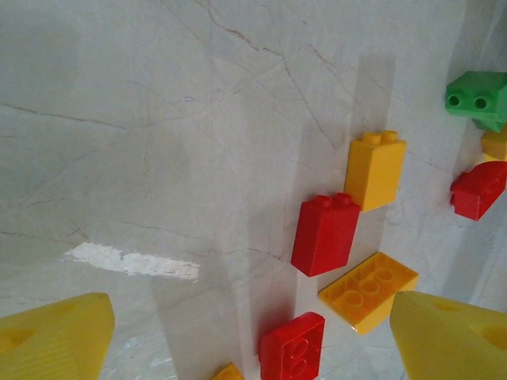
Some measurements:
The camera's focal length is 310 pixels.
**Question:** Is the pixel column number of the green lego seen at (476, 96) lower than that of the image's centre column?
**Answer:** no

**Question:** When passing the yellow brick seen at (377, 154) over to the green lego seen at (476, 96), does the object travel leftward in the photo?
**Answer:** no

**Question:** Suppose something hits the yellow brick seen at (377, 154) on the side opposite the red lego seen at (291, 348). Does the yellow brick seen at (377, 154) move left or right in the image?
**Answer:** left

